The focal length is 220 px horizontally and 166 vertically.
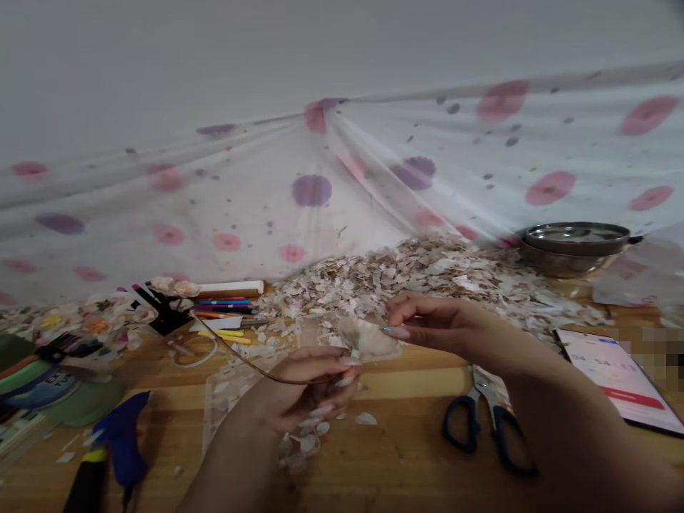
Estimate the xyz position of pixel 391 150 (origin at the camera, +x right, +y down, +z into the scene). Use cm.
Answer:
(9.3, -27.8, 46.2)

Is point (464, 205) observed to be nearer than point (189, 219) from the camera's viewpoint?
No

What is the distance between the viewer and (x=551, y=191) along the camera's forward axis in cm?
58.2

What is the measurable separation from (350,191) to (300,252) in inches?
9.57

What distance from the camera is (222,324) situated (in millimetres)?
500

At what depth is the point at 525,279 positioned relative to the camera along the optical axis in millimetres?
560

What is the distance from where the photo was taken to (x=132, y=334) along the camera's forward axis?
36.5 cm

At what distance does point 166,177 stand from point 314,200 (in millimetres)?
326

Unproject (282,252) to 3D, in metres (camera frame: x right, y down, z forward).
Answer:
(-0.167, -0.013, 0.601)

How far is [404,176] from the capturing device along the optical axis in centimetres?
48.9

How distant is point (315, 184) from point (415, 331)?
436mm

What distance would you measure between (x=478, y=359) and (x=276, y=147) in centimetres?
51.9

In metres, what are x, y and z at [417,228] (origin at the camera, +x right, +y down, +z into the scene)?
(0.185, -0.095, 0.603)

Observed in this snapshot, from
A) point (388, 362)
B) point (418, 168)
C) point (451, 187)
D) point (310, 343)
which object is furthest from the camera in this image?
point (451, 187)

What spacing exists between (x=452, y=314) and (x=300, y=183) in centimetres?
43.8

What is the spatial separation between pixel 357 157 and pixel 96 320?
61.9 cm

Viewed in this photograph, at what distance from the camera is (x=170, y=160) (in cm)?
41.3

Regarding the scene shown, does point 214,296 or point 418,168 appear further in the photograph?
point 214,296

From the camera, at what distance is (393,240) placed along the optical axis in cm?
61.8

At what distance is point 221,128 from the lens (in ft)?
1.29

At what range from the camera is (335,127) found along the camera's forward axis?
42.2 centimetres

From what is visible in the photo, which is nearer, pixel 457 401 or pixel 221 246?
pixel 457 401

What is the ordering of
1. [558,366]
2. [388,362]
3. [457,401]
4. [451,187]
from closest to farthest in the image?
[558,366] → [457,401] → [388,362] → [451,187]
